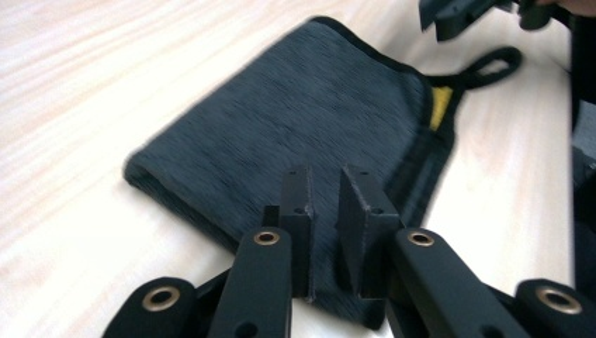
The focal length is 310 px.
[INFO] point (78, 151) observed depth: 17.6 cm
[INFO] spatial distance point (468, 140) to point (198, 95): 20.6 cm
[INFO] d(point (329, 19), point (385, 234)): 22.4 cm
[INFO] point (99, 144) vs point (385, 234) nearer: Point (385, 234)
